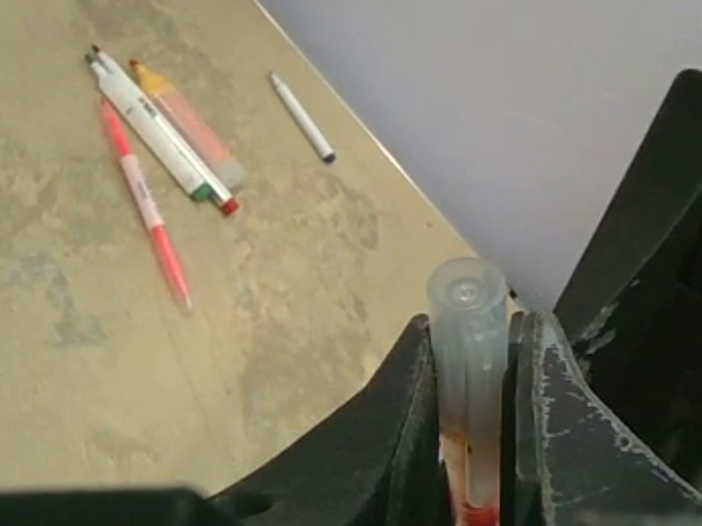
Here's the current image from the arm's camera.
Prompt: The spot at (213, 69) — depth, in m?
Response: I'd estimate 0.654 m.

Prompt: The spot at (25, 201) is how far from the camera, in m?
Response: Estimated at 0.488 m.

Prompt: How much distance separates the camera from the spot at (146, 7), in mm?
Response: 639 mm from the camera.

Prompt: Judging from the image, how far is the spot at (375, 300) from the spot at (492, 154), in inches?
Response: approx 8.4 in

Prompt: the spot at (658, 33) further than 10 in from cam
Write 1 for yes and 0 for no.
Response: 1

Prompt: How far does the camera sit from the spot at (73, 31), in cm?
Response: That's 57.8 cm.

